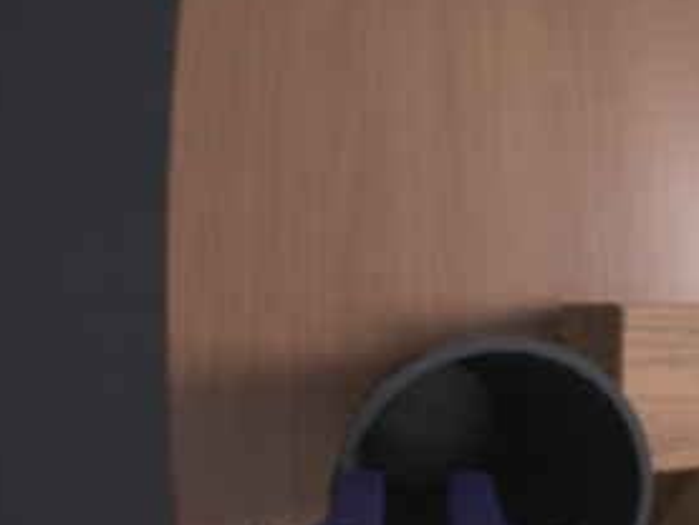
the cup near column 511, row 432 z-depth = 0.230 m.
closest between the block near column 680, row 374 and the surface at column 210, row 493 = The block near column 680, row 374.
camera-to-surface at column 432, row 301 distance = 0.251 m.
